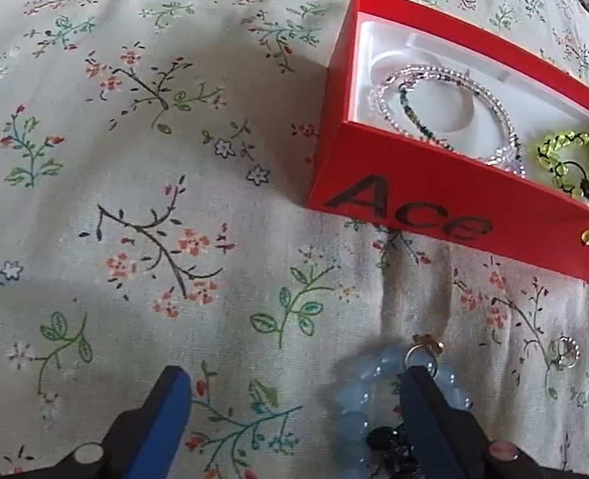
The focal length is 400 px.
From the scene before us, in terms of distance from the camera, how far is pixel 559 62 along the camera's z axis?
31.2cm

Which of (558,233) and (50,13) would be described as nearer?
(558,233)

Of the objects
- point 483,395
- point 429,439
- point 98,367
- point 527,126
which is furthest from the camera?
point 527,126

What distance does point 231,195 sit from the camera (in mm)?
161

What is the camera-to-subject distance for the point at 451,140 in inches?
6.10

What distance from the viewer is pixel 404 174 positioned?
5.32 inches

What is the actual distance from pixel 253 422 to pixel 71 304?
0.077 m

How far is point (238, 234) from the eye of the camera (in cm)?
15.6

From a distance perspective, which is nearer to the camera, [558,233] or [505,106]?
[558,233]

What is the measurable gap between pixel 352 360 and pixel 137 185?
108mm

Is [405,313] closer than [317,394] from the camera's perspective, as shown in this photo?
No

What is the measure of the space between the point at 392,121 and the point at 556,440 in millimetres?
161

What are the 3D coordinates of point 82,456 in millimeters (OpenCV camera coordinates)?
(-45, 45, 67)

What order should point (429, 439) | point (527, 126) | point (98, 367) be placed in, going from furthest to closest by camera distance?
point (527, 126) > point (98, 367) > point (429, 439)

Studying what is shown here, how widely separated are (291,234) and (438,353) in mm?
77

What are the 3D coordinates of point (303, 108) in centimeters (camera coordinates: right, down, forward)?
(0.4, -6.3, 18.7)

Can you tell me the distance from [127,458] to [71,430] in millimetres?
64

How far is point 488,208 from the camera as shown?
144mm

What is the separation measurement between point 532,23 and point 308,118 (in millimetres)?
317

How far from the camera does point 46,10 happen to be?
19.0 cm

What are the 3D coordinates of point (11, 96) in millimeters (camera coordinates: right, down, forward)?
(-143, -77, 158)

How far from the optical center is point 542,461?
0.437 ft

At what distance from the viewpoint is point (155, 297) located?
0.135 m
